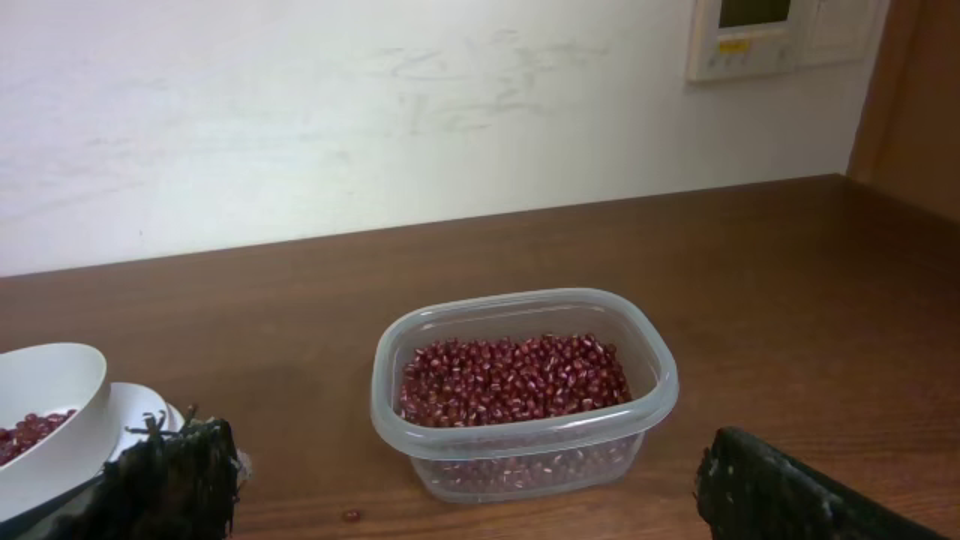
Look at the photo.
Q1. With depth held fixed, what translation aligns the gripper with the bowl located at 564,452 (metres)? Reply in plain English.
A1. 0.044 m right and 0.113 m down should do it.

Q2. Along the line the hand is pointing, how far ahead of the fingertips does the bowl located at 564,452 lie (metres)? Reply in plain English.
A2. The bowl located at 564,452 is 0.112 m ahead.

